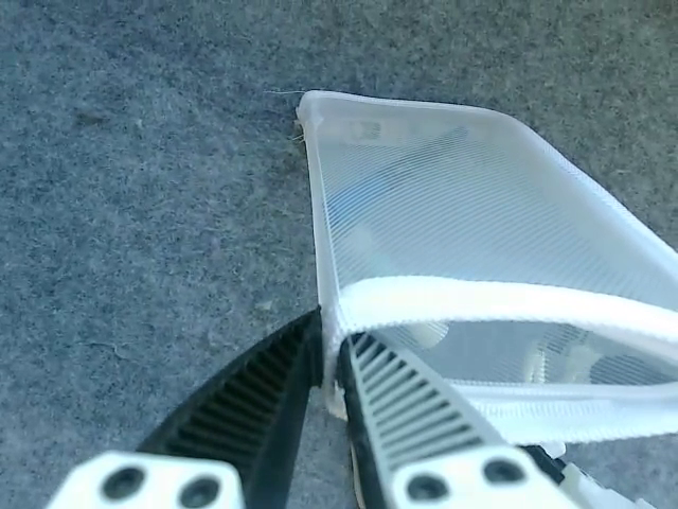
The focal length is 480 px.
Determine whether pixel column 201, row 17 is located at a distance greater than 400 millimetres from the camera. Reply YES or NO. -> NO
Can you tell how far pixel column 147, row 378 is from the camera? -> about 283 millimetres
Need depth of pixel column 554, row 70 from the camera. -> about 308 millimetres
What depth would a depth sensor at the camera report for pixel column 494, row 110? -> about 303 millimetres
